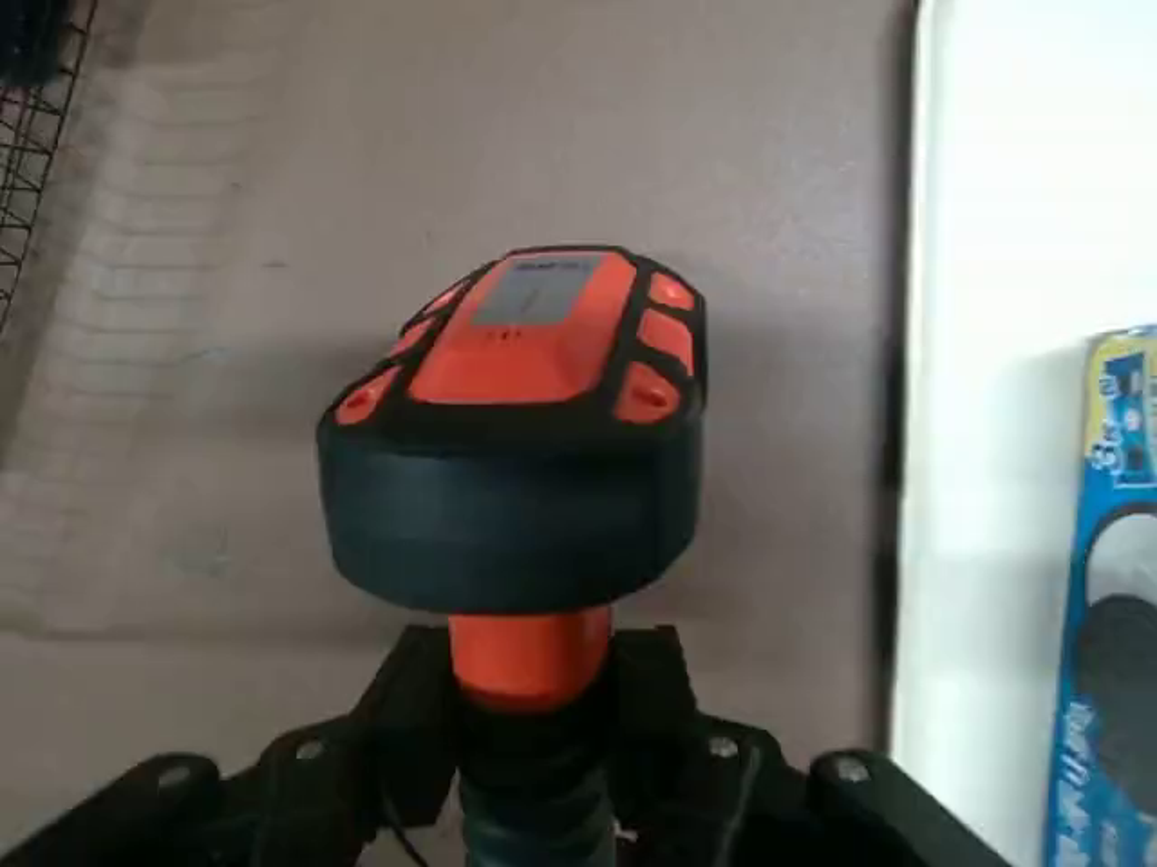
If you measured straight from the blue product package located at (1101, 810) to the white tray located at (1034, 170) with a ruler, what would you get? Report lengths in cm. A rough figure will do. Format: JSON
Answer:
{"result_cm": 17}
